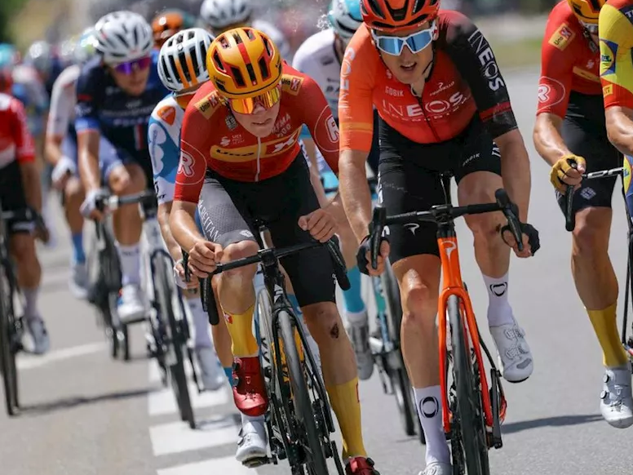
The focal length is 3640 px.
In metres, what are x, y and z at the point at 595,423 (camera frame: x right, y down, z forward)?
(1.43, 0.96, 18.74)

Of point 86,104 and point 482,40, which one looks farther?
point 86,104

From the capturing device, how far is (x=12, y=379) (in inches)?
1017

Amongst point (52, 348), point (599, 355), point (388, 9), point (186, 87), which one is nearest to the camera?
point (388, 9)

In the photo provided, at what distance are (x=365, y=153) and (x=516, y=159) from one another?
65cm

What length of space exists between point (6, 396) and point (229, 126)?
32.2 feet

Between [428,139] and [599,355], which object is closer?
[428,139]

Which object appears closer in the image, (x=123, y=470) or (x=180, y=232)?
(x=180, y=232)

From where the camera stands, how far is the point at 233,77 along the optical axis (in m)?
15.2

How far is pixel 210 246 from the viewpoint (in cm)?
1513

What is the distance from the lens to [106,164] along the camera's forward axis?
83.4ft

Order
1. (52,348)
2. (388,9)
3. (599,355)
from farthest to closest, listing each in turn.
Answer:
(52,348)
(599,355)
(388,9)

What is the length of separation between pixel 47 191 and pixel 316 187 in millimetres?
31283

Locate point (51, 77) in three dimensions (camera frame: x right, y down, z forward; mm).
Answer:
(-3663, -2207, 50474)

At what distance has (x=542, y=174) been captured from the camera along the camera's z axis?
4830cm

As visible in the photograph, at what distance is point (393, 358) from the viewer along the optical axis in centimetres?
1998

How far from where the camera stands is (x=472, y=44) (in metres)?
14.8

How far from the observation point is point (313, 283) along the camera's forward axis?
16.0 meters

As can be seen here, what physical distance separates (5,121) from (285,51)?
5760 mm

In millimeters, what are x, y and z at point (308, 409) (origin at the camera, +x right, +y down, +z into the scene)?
(-31, 692, 14683)

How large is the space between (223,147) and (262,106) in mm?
1032

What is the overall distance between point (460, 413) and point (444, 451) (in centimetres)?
89

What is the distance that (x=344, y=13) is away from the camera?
2047 cm
